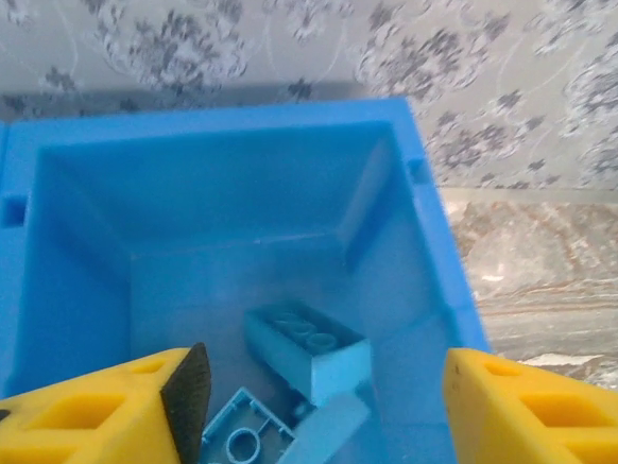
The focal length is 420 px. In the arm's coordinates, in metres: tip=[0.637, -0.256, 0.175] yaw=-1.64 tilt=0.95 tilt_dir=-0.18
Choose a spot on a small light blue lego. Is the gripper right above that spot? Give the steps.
Small light blue lego: pixel (244, 436)
Spot straight below the gripper: (285, 409)
Gap right in the image ≈ -0.019 m
Gap up in the image ≈ -0.012 m
Image right, in the arm's axes = (cos(yaw), sin(yaw)) = (cos(-1.64), sin(-1.64)) = (-0.069, -0.998)
Image up, in the arm's axes = (-sin(yaw), cos(yaw)) = (0.998, -0.069)
Move = gap right × image right + gap up × image up = -0.019 × (-0.069, -0.998) + (-0.012) × (0.998, -0.069) = (-0.011, 0.020) m
Goal = tip + move = (0.637, -0.256) + (-0.011, 0.020) = (0.626, -0.236) m
Distance to move = √((-0.011)² + 0.020²) = 0.023 m
Lined up (within 0.02 m)? 0.023 ≥ 0.02, so no
